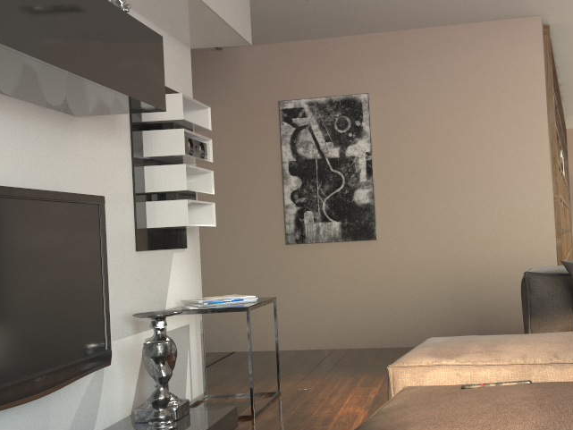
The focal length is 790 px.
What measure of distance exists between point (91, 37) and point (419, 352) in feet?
5.54

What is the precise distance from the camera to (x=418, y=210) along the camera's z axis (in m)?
6.10

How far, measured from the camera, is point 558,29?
6.17m

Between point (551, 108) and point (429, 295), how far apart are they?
178 centimetres

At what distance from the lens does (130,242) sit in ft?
13.2

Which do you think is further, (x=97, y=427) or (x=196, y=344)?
(x=196, y=344)

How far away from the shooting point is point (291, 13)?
5.71 m

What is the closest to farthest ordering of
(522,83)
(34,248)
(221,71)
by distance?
1. (34,248)
2. (522,83)
3. (221,71)

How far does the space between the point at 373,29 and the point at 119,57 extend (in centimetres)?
346

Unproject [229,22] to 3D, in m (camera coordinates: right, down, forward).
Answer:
(-0.31, -1.07, 4.50)

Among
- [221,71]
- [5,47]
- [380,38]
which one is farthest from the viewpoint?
[221,71]

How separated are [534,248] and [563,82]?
11.2ft

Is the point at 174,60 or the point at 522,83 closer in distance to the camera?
the point at 174,60

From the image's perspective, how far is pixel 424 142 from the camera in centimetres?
609

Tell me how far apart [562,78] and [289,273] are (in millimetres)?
3929

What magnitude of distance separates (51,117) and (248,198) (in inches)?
131

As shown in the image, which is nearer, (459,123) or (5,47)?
(5,47)

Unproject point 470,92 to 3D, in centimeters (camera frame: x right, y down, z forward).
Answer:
(141, -95, 596)

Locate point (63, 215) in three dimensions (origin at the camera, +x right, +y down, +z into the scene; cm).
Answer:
(-80, 0, 311)

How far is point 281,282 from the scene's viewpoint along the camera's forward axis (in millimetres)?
6516

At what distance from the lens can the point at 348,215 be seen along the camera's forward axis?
628 centimetres

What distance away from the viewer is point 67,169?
346 centimetres

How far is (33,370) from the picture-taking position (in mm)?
2857
